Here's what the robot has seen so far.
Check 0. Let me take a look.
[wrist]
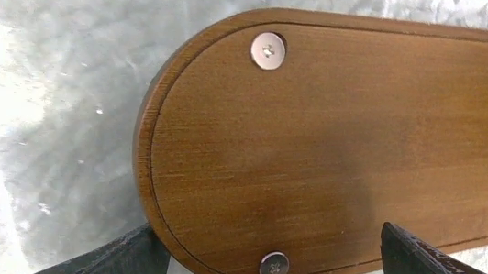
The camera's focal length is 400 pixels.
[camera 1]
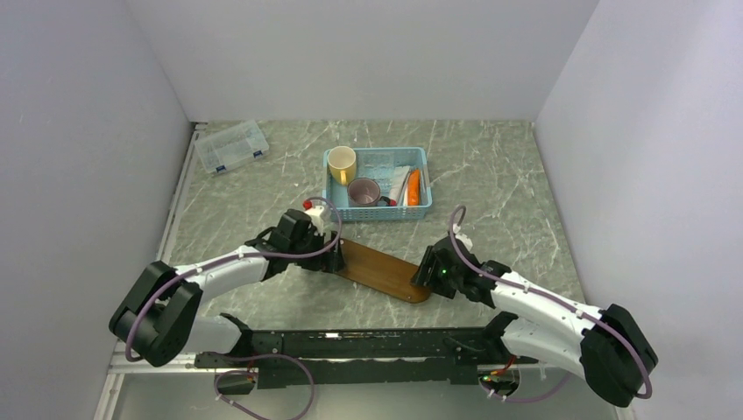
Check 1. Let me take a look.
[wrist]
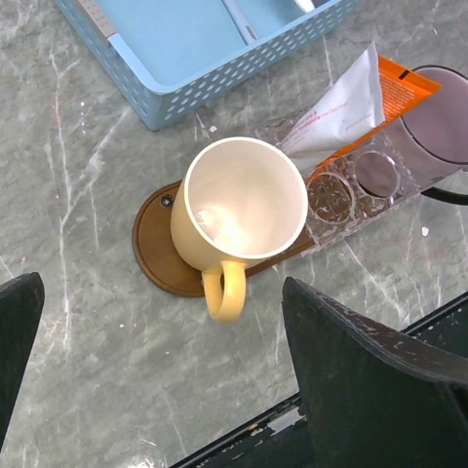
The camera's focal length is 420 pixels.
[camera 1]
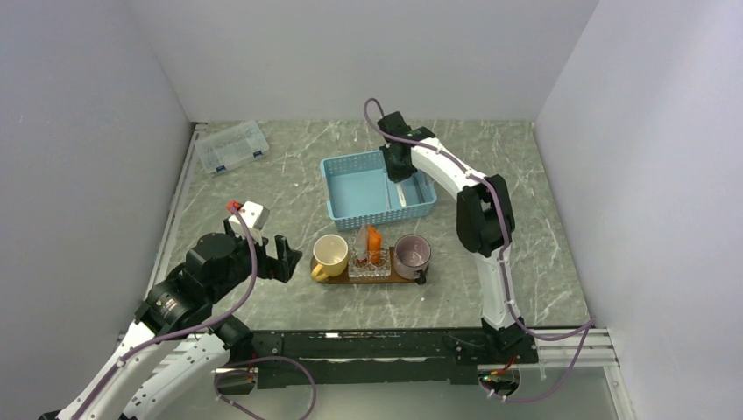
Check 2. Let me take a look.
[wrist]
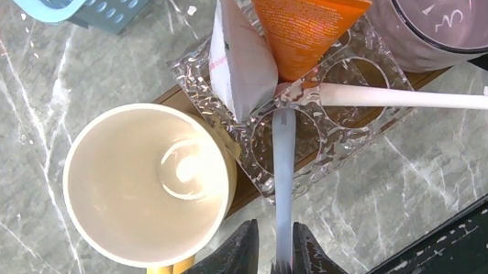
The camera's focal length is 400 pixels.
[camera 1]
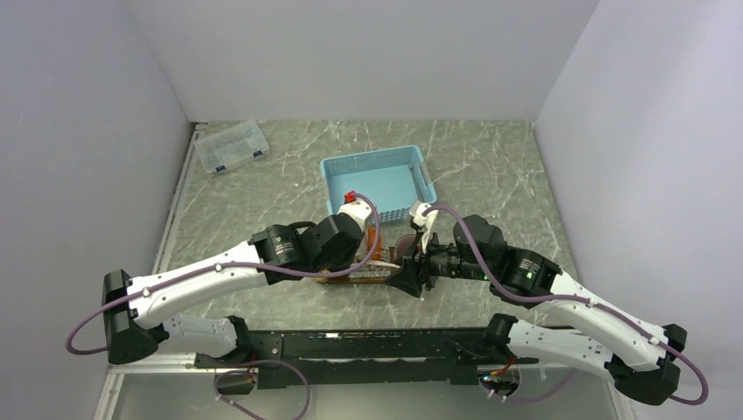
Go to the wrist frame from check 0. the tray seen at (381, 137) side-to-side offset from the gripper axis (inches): right: 1.6
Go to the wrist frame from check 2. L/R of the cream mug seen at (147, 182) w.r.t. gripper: left
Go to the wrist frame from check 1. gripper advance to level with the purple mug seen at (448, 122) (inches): 9.1
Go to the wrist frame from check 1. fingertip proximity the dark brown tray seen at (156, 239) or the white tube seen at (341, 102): white tube
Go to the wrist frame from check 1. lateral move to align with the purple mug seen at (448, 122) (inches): right: 9.6
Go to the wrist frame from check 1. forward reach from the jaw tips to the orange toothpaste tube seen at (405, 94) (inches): 6.0
